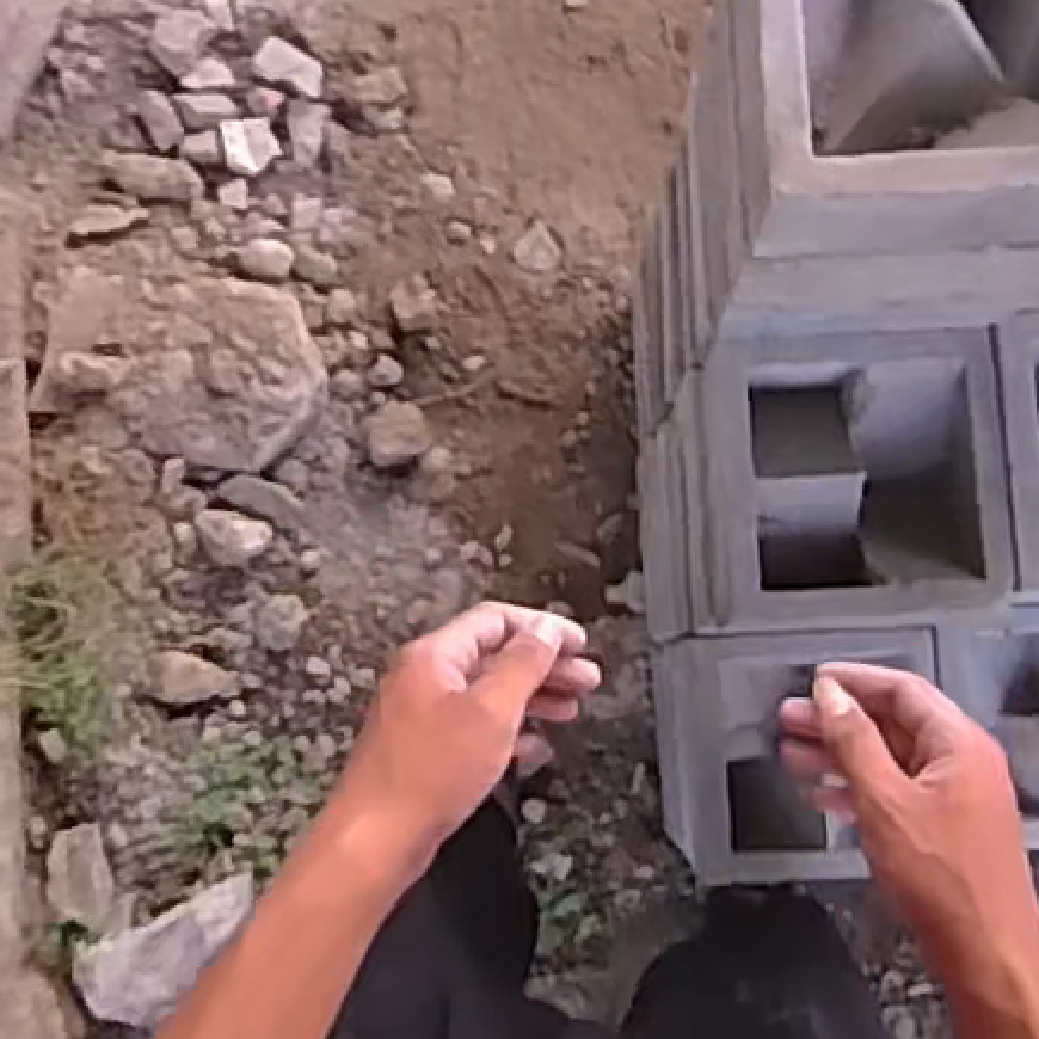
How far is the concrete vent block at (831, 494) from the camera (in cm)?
97.2
